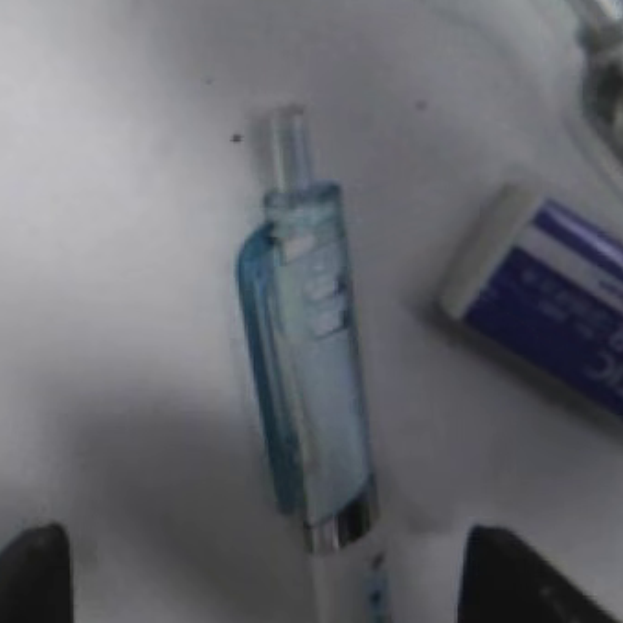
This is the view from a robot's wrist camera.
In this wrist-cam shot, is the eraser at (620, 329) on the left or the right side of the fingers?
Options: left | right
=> right
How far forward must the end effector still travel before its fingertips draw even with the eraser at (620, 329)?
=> 1.6 cm
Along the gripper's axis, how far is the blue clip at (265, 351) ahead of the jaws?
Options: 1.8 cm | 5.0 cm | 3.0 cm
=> 1.8 cm
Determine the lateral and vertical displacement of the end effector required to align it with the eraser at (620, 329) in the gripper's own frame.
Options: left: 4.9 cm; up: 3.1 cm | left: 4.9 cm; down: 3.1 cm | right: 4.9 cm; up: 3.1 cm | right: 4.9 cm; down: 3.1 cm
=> right: 4.9 cm; up: 3.1 cm
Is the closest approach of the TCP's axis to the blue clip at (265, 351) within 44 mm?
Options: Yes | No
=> Yes
